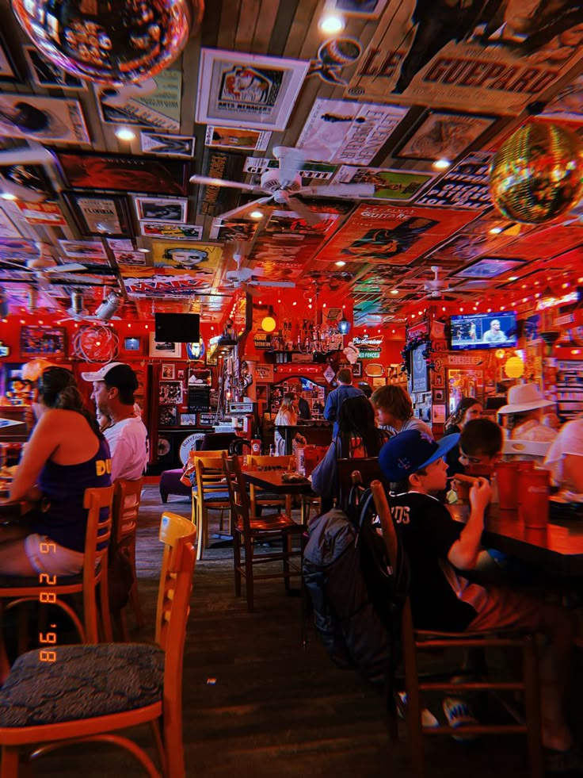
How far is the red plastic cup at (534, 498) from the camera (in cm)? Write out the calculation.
Opposite edges: (534, 467), (534, 530)
Physical span ≈ 23.1 cm
Apparent span = 530 - 467 = 63 px
Focal length ≈ 540 px
Distance from the camera = focal length * physical span / apparent span = 540 * 23.1 / 63 = 198.0 cm
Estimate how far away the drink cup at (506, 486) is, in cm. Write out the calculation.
Opposite edges: (506, 462), (506, 510)
Physical span ≈ 20.7 cm
Apparent span = 510 - 462 = 48 px
Distance from the camera = focal length * physical span / apparent span = 540 * 20.7 / 48 = 232.9 cm
